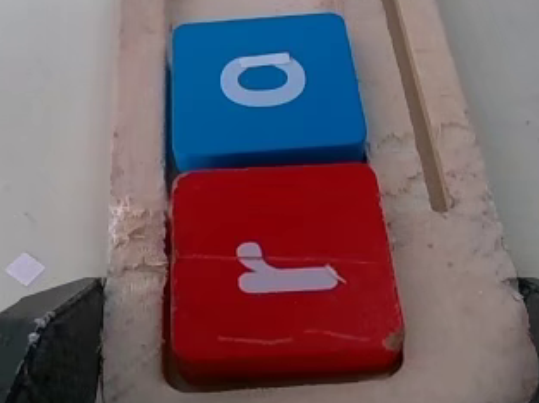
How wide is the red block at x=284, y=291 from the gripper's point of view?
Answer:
Around 3.0 cm
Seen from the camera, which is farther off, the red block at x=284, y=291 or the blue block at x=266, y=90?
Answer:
The blue block
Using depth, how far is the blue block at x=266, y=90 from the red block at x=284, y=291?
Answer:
Around 3.7 cm
